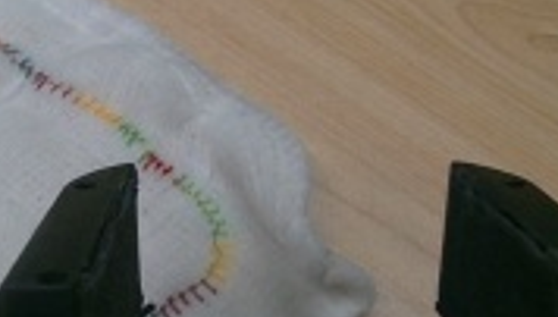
Tell me the distance from the viewpoint to the spot at pixel (418, 268). 14.5 cm
Distance from camera to the spot at pixel (528, 20) minus distance to the spot at pixel (148, 236): what is it? 5.6 cm
Tell me how far into the scene the spot at pixel (500, 80) sits, measured from the camera. 17.3 cm
Of the spot at pixel (468, 142) and the spot at pixel (170, 186), which has the smaller depth? the spot at pixel (170, 186)
camera to the spot at pixel (315, 23) distance pls 17.6 cm
Say how far the spot at pixel (528, 20) is from the spot at pixel (315, 23). 5.7 cm
What distance separates the spot at pixel (148, 236) from the spot at pixel (170, 186)? 1.5 cm
